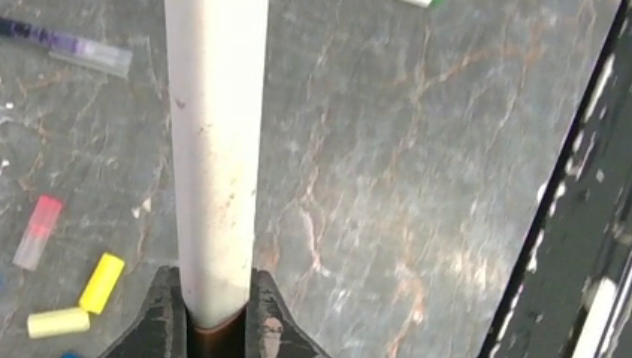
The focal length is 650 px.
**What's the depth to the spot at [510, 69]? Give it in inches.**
~16.4 in

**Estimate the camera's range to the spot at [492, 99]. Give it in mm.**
~409 mm

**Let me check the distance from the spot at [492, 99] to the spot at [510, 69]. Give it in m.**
~0.023 m

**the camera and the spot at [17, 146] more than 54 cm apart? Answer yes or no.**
No

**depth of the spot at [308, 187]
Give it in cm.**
~37.0 cm

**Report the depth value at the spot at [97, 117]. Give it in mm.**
~343 mm

